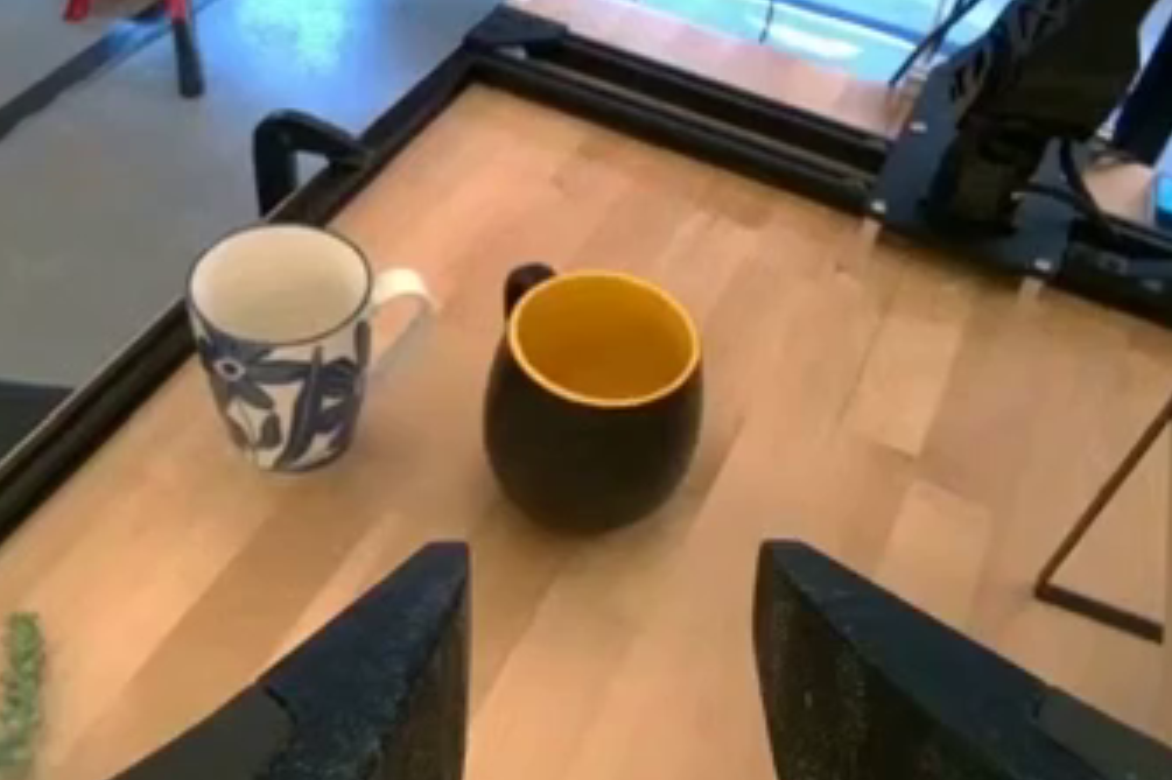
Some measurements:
Which way should the gripper drift, right or left, to bump into the mug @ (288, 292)?
Answer: left
Suppose the planner mirrors the frame horizontally. Which side, left or right, holds the mug?
Answer: right
